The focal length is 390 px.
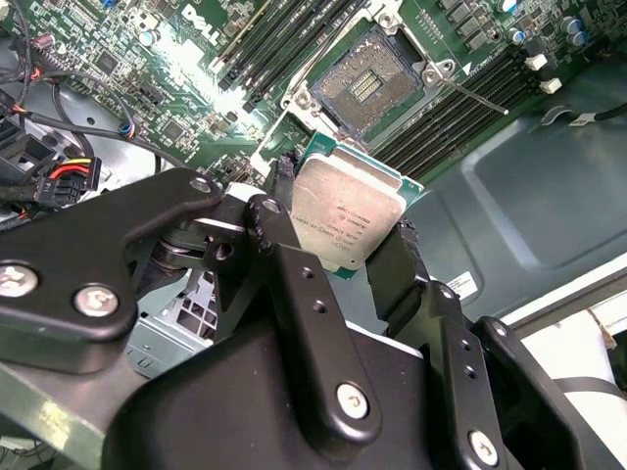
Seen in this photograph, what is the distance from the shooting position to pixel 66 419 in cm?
5.5

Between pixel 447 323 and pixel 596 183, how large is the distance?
159mm

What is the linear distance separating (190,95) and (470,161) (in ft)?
0.68

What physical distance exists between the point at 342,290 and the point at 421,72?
6.44 inches

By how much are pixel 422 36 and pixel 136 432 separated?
0.855 feet

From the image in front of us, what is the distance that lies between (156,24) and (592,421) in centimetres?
44.0

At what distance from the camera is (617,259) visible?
6.16 inches

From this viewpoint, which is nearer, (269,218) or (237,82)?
(269,218)

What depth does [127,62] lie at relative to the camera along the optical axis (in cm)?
25.5

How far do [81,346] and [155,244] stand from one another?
4.0 centimetres

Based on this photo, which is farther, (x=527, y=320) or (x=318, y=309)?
(x=527, y=320)

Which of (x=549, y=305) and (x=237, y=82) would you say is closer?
(x=549, y=305)

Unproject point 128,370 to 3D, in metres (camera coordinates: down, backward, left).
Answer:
(0.023, -0.064, 0.031)

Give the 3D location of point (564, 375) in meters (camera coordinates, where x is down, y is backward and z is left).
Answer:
(0.122, -0.328, -0.216)

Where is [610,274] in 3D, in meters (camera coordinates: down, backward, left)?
(0.017, -0.159, -0.124)

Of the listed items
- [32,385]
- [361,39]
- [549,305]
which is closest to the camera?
[32,385]

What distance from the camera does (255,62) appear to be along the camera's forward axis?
251mm

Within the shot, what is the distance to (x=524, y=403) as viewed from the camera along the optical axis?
9.6 cm

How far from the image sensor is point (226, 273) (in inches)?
4.37

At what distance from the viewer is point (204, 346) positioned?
30.0 centimetres

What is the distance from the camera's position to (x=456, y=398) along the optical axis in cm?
7.7

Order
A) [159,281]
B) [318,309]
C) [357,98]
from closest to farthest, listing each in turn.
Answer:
[318,309]
[159,281]
[357,98]

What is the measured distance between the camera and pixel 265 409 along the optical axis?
62 millimetres
